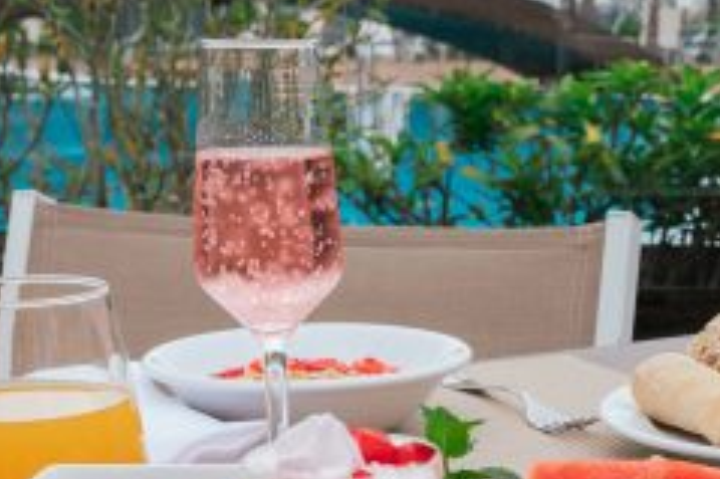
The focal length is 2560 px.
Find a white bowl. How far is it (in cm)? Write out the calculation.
Location: (314, 393)
Edges: (146, 372), (471, 360)
Span in the image = sqrt((471 - 146)^2 + (372 - 360)^2) = 325 px
Real span: about 16.4 cm
Depth = focal length * real span / span in the image = 2560 * 16.4 / 325 = 129.2 cm
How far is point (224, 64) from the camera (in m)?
1.159
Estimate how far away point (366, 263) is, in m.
1.799
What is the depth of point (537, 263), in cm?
181.9
